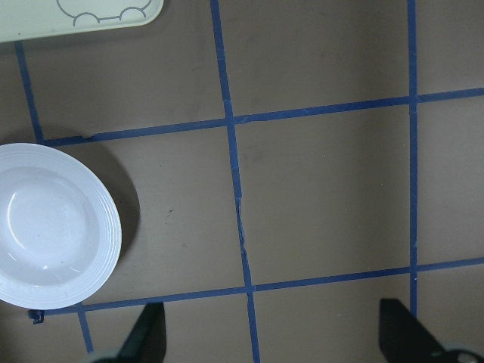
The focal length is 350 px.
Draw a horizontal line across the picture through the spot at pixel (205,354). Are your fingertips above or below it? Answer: Above
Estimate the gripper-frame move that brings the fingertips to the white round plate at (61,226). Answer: 0.258 m left / 0.031 m down / 0.308 m forward
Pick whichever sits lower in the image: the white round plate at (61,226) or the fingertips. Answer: The fingertips
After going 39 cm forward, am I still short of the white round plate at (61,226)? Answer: No
